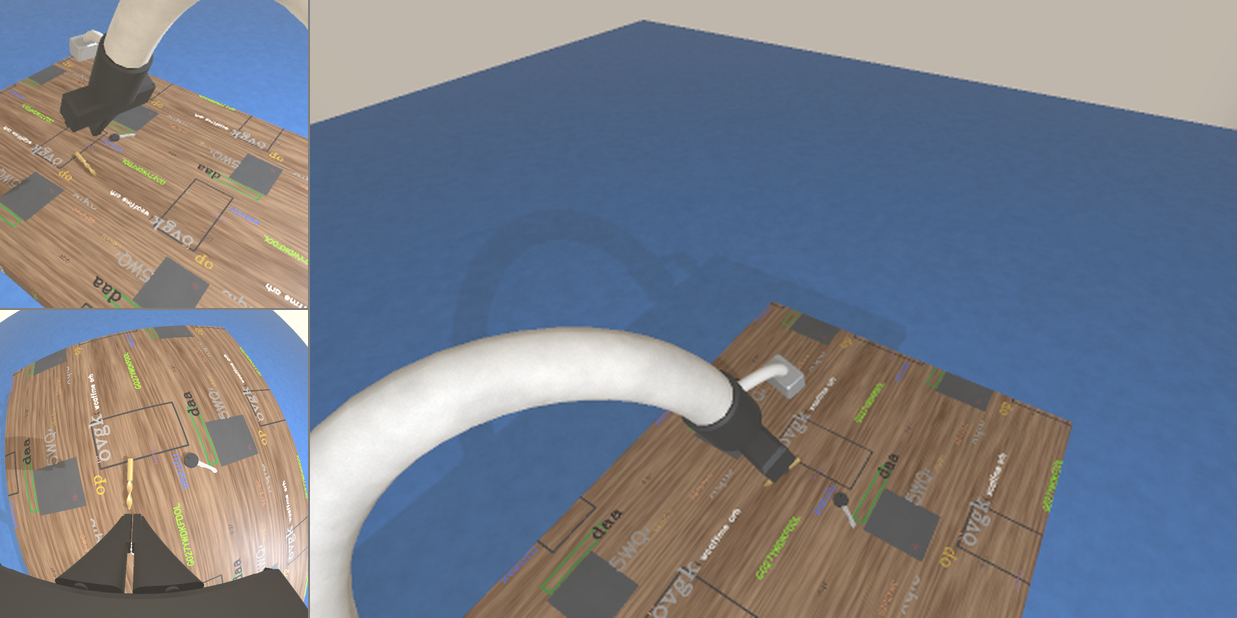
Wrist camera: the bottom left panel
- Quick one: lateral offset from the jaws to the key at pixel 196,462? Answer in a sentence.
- The side-to-side move that centers the gripper on the key at pixel 196,462 is 8.4 cm right.
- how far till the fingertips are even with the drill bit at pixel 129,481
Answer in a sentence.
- Measured along the approach axis, the fingertips are short of the drill bit at pixel 129,481 by 9.4 cm.
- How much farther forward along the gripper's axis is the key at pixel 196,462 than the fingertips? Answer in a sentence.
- The gripper's remaining advance to be level with the key at pixel 196,462 is 10.6 cm.
